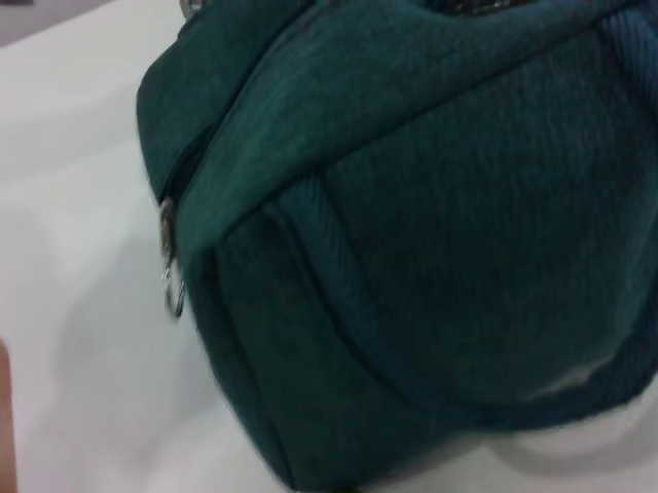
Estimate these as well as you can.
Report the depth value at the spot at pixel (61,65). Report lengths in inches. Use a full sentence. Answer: The spot at pixel (61,65) lies at roughly 25.5 in from the camera.
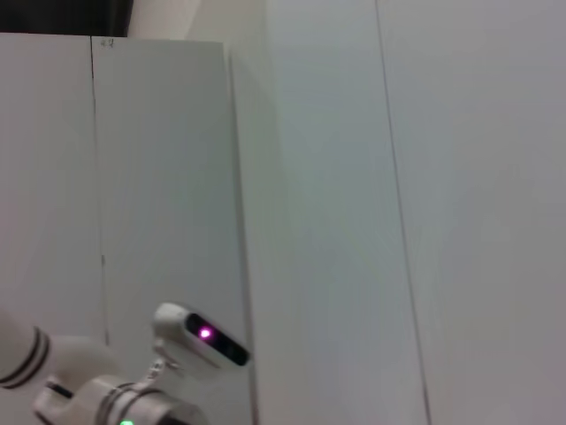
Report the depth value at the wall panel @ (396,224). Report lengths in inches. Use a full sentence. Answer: The wall panel @ (396,224) lies at roughly 30.6 in from the camera.
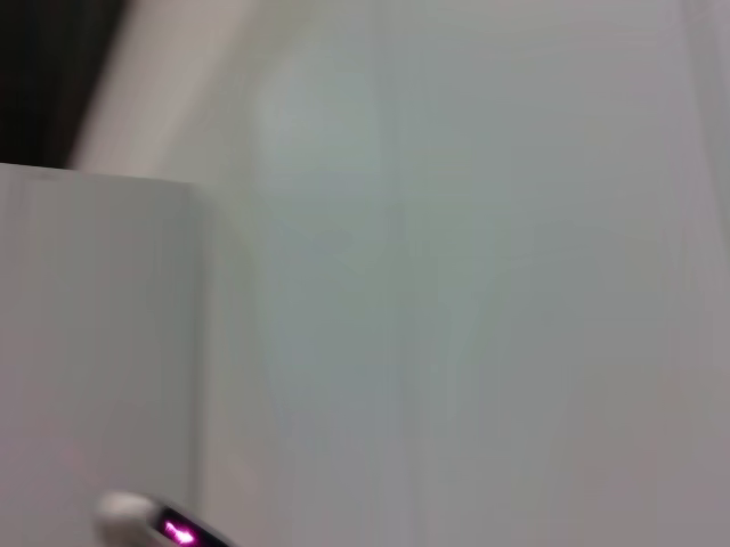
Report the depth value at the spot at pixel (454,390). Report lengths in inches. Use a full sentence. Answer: The spot at pixel (454,390) lies at roughly 27.6 in from the camera.
